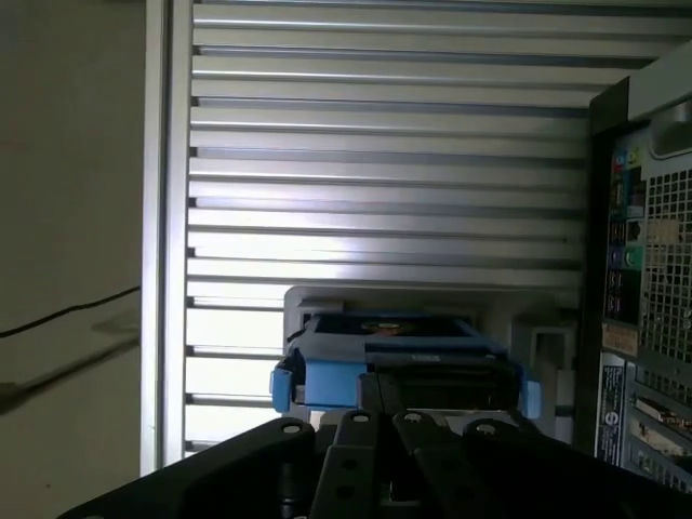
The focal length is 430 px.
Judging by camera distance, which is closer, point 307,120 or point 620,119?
point 620,119

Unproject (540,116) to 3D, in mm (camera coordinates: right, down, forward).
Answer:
(151, -116, 331)

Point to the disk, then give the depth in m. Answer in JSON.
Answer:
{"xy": [401, 362], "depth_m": 0.197}

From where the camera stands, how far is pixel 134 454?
1151 mm

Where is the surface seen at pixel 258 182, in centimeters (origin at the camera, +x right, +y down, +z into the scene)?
(-6.9, -6.5, 33.7)

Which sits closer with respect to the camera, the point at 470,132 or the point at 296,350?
the point at 296,350

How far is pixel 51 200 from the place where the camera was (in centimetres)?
113.5

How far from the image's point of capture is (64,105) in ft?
3.693

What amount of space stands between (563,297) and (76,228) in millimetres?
1204

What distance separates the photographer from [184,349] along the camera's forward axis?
341 millimetres

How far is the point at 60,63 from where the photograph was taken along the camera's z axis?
1.121 m

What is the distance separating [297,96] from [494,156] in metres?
0.161

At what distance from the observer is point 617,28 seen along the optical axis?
32.7cm

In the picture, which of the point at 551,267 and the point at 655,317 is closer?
the point at 655,317

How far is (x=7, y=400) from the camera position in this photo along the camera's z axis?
1153 millimetres

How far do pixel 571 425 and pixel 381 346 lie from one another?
0.215 m

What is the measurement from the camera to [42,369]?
115.3 centimetres

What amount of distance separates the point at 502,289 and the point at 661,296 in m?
0.104
